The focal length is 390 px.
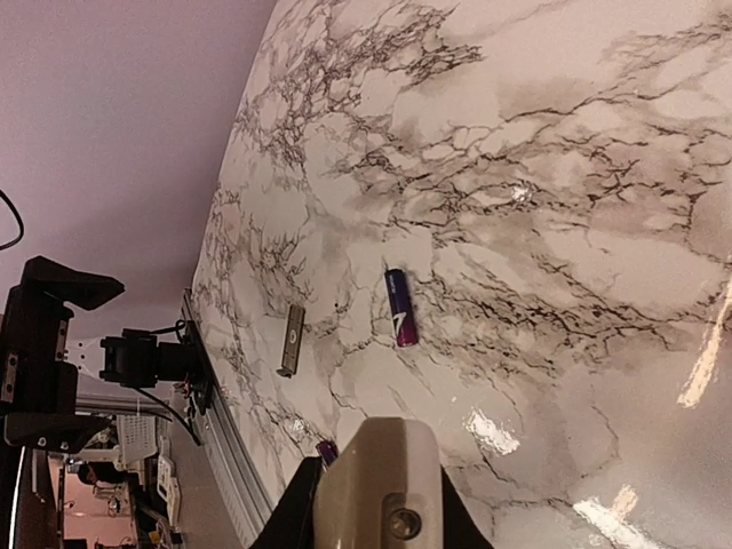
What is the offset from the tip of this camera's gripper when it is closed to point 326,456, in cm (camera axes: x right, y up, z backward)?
(-2.3, -7.5, -15.4)

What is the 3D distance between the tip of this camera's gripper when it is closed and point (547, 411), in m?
0.086

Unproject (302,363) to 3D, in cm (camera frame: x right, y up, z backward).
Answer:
(-4.3, -7.3, -30.6)

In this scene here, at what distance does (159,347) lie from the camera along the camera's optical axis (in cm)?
55.7

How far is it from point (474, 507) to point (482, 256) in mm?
119

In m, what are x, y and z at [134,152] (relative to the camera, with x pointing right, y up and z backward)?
(-0.402, 0.214, -0.613)

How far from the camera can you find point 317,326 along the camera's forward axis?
293 millimetres

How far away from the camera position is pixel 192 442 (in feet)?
1.950

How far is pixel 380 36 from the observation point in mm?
281

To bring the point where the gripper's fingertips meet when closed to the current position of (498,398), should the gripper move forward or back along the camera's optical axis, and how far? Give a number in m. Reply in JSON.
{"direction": "forward", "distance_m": 0.065}

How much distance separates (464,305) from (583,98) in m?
0.110

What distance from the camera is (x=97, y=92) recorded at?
0.546 metres

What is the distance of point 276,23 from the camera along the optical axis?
0.552 meters

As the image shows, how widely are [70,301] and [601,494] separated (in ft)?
1.146

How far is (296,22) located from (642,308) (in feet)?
1.736

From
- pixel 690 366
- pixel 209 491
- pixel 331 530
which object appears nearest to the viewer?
pixel 331 530

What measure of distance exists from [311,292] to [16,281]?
0.679m

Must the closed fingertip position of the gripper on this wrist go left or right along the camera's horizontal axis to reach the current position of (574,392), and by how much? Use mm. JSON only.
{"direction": "right", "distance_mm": 81}

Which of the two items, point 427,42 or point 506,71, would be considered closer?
point 506,71

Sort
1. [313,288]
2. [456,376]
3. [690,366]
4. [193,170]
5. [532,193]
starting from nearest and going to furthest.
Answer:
[690,366] → [532,193] → [456,376] → [313,288] → [193,170]

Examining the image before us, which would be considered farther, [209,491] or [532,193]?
[209,491]

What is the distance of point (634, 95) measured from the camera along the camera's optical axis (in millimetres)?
119

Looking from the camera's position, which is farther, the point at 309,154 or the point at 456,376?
the point at 309,154

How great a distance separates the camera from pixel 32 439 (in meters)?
0.176

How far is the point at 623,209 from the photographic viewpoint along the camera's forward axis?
12.3 centimetres

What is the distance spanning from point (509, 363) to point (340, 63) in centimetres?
29.8

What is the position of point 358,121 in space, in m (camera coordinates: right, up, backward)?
(0.001, 0.114, -0.286)
